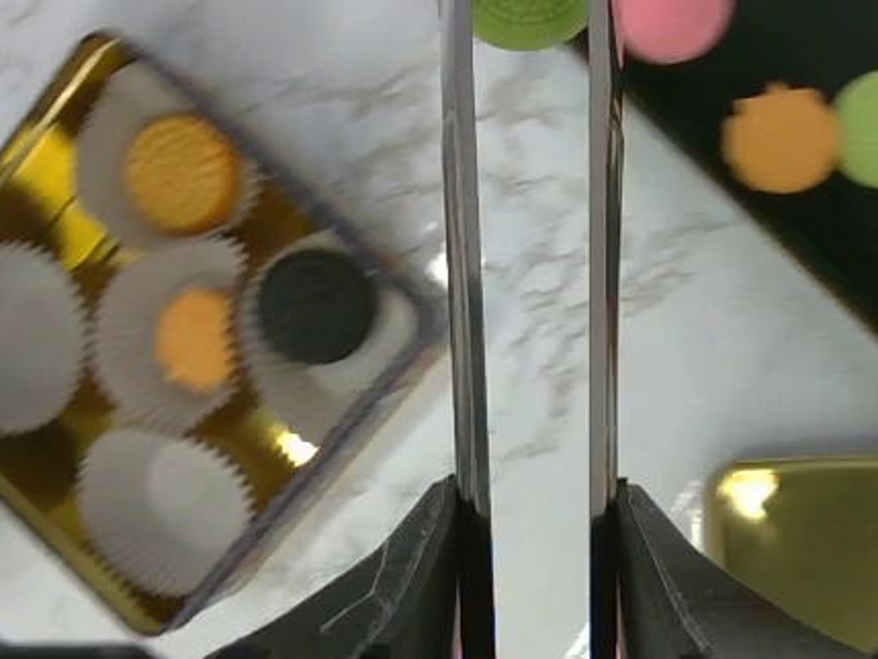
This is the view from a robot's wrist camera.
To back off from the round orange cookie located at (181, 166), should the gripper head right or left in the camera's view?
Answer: Right.
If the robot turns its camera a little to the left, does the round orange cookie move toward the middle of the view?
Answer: Yes.
